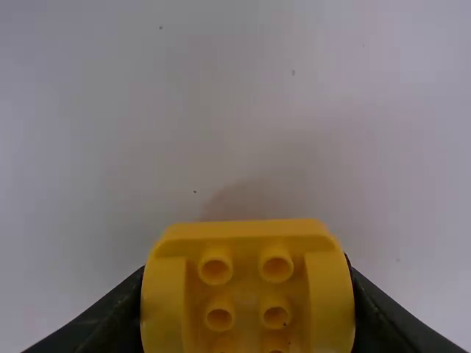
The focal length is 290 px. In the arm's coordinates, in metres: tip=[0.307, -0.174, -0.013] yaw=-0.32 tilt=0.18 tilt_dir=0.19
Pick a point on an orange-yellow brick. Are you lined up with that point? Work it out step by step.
Orange-yellow brick: pixel (252, 286)
Where the gripper would land: (243, 283)
Gap right in the picture ≈ 0.000 m
Gap up in the picture ≈ 0.009 m
Picture right, in the arm's axes = (cos(yaw), sin(yaw)) = (cos(-0.32), sin(-0.32)) = (0.949, -0.315)
Picture up, in the arm's axes = (-sin(yaw), cos(yaw)) = (0.315, 0.949)
Move = gap right × picture right + gap up × picture up = 0.000 × (0.949, -0.315) + 0.009 × (0.315, 0.949) = (0.003, 0.009) m
Target = tip + move = (0.307, -0.174) + (0.003, 0.009) = (0.310, -0.165) m
Length of the move = √(0.003² + 0.009²) = 0.009 m
Lined up (within 0.02 m)? 0.009 < 0.02, so yes
